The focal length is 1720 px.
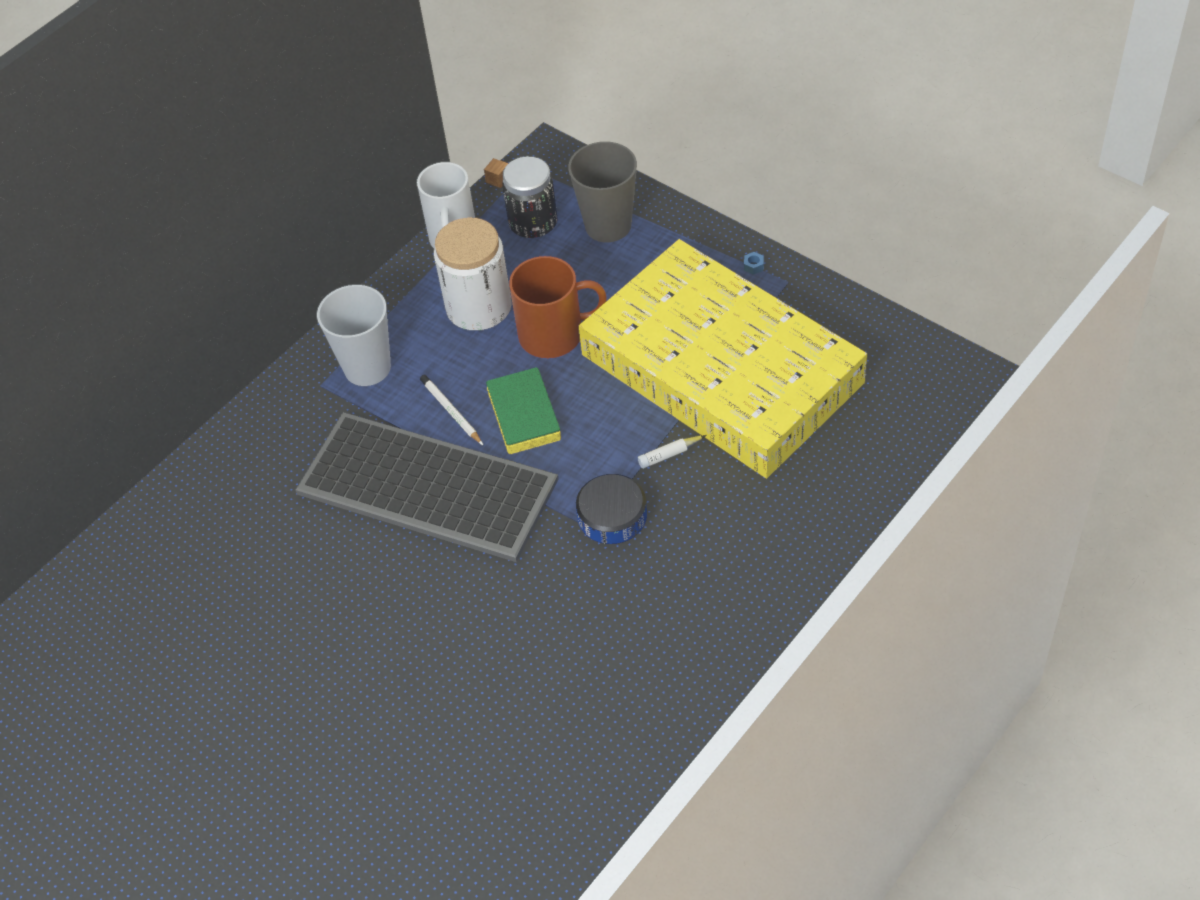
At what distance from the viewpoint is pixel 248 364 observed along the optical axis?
8.673ft

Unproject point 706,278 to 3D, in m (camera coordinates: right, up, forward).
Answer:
(0.139, 0.223, 2.241)

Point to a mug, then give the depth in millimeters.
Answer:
(444,196), 2298 millimeters

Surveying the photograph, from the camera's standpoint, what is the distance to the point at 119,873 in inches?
73.54

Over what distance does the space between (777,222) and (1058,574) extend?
1.177m

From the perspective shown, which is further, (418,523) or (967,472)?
(418,523)

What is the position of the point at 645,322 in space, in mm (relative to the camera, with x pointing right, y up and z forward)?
(58, 163, 2204)

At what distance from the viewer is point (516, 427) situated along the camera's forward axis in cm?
216.2

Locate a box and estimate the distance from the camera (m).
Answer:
[723, 356], 2.161 m

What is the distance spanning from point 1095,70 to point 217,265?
196.4cm

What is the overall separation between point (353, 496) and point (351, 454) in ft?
0.215

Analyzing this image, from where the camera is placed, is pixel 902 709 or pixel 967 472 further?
pixel 902 709

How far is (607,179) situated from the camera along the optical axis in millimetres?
2371

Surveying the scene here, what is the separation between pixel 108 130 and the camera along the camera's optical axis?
2182mm

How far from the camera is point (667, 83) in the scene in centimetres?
360.7

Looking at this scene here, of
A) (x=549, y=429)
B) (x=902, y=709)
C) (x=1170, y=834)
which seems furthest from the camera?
(x=1170, y=834)

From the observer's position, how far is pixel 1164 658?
2724 mm

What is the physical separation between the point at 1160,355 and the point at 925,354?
1.046 m

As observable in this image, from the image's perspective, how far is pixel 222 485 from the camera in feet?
7.129
